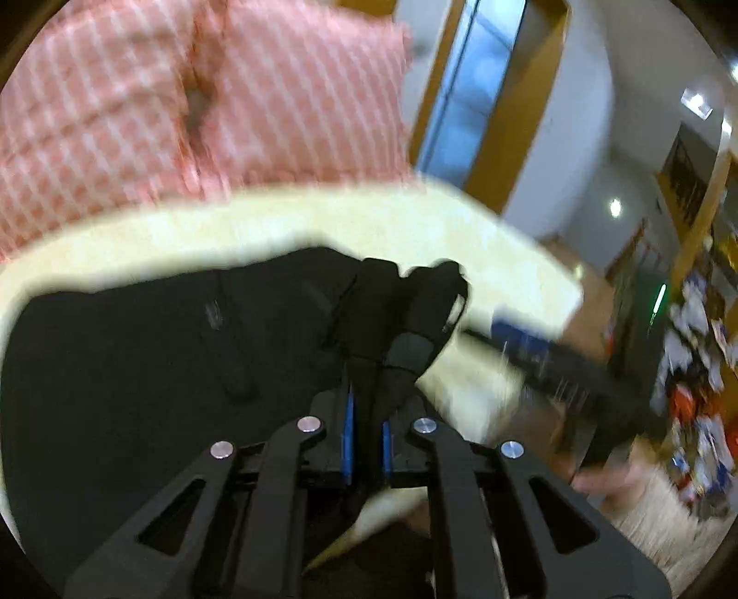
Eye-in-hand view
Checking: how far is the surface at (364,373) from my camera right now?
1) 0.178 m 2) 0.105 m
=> 2) 0.105 m
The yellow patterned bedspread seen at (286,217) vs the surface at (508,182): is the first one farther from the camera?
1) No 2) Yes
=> 1) No
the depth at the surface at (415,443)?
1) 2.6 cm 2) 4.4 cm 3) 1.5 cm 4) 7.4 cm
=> 4) 7.4 cm
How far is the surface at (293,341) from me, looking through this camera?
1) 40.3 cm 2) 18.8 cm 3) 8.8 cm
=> 2) 18.8 cm
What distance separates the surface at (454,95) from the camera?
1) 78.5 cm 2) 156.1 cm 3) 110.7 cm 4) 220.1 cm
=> 3) 110.7 cm
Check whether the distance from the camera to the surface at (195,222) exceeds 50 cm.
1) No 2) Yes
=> 1) No
